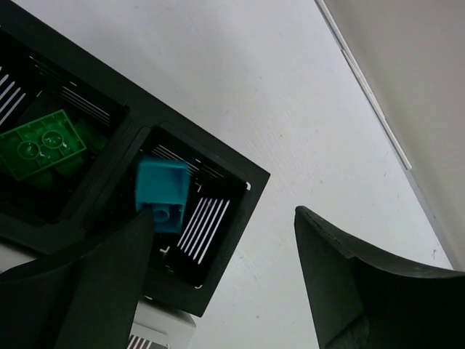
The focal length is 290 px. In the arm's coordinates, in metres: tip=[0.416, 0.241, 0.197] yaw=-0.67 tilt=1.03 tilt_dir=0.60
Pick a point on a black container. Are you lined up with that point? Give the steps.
Black container: at (57, 76)
Where the gripper would land if lowered vertically: (160, 208)
Gap right in the picture ≈ -0.085 m
Gap up in the picture ≈ 0.083 m
Picture right, in the arm's axes = (cos(yaw), sin(yaw)) = (cos(-0.67), sin(-0.67)) = (0.784, -0.621)
Picture up, in the arm's axes = (-sin(yaw), cos(yaw)) = (0.621, 0.784)
Move = gap right × picture right + gap up × picture up = -0.085 × (0.784, -0.621) + 0.083 × (0.621, 0.784) = (-0.015, 0.118) m
Target = tip + move = (0.416, 0.241) + (-0.015, 0.118) = (0.401, 0.359) m
Distance to move = √((-0.015)² + 0.118²) = 0.119 m
Lined up (within 0.02 m)? 0.119 ≥ 0.02, so no
